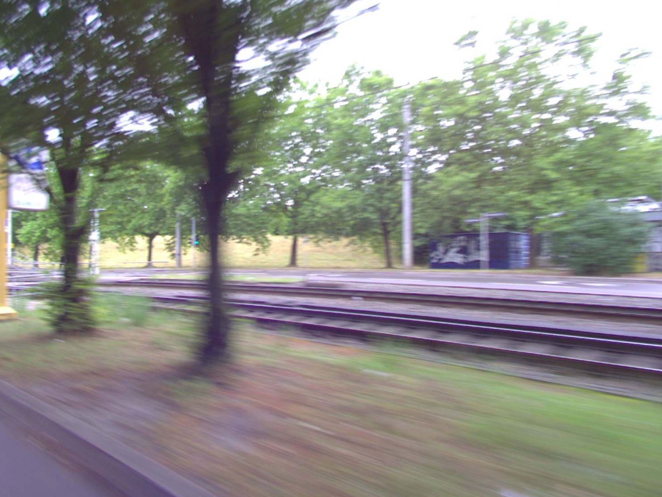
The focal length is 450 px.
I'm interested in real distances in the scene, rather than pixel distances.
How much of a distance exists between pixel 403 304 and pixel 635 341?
598cm

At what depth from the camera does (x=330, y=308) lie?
11.1 m

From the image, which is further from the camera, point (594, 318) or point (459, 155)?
point (459, 155)

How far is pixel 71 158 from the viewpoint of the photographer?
6.58 metres

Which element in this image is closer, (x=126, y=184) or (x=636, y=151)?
(x=126, y=184)

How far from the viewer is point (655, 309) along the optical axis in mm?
10512

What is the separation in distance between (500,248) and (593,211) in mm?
10498

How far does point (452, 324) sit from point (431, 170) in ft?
76.8

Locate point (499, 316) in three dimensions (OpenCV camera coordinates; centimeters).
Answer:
(361, 143, 996)

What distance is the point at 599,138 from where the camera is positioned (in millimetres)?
28618

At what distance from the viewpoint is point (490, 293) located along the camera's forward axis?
46.4 feet

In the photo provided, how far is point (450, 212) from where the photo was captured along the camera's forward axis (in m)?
26.6

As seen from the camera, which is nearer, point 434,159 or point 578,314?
point 578,314

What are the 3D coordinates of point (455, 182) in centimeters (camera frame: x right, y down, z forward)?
(634, -327, 2355)

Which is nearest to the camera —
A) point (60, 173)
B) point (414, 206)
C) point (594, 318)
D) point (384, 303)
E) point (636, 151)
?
point (60, 173)

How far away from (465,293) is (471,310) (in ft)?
10.9

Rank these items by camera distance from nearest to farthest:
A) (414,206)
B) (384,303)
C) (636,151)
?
(384,303) → (636,151) → (414,206)

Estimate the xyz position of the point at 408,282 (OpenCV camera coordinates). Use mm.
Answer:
(3272, 1417, 19318)

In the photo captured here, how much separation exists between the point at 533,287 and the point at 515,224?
25718 millimetres

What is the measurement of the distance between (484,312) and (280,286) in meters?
10.2

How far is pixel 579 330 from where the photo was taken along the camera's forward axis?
25.5ft

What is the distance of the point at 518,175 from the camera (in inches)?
956

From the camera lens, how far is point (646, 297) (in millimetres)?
11882
